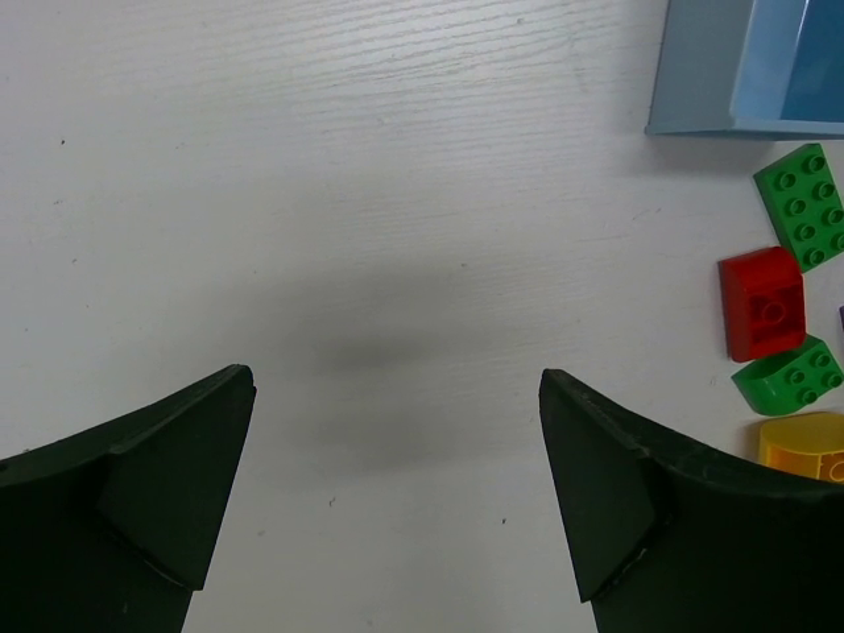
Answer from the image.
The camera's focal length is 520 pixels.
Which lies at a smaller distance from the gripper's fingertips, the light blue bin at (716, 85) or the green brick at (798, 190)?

the light blue bin

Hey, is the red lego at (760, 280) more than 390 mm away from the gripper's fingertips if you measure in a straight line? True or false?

false

